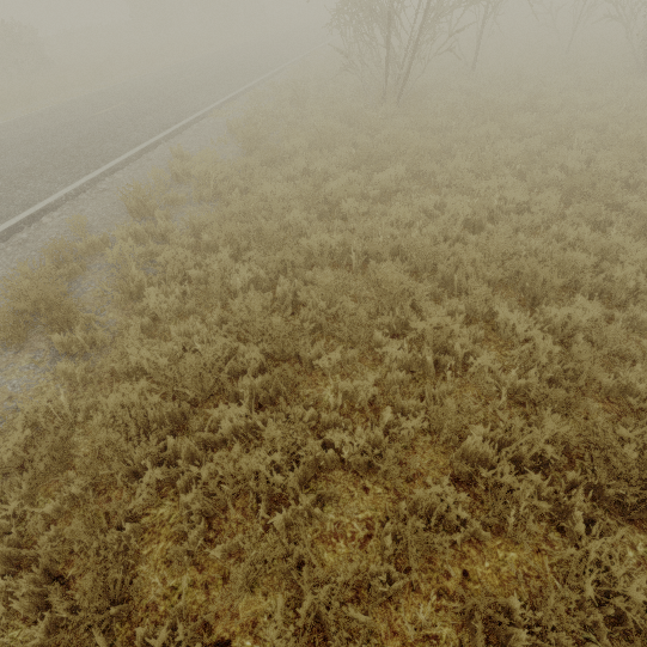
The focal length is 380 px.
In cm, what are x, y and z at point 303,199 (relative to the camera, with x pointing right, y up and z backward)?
(-41, 246, -745)

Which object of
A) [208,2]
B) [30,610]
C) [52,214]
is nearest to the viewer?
[30,610]

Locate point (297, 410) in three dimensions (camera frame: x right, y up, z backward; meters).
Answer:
(-0.28, -0.88, -3.92)

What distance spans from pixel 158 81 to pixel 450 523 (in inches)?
819

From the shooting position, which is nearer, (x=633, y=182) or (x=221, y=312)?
(x=221, y=312)

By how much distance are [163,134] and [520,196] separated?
1001 cm

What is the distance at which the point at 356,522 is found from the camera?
343 cm

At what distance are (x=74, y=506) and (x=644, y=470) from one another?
201 inches

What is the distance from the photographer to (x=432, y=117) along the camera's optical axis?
11095 mm

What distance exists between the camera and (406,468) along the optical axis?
3467 millimetres

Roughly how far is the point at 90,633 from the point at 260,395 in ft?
7.25

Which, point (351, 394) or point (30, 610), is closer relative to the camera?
point (30, 610)

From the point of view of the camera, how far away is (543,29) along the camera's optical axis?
23.8m

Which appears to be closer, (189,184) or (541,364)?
(541,364)

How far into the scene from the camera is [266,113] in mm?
12229

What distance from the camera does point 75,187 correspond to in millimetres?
8444

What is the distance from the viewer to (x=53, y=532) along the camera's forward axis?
3251 millimetres

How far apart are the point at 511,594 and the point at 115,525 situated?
127 inches

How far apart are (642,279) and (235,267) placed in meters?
5.55

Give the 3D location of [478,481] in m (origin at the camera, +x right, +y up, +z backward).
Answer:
(1.32, -1.34, -3.38)

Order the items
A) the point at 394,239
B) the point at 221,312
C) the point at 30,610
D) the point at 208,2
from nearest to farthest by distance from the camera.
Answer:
the point at 30,610
the point at 221,312
the point at 394,239
the point at 208,2

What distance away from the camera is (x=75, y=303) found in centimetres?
553

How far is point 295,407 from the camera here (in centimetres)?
387
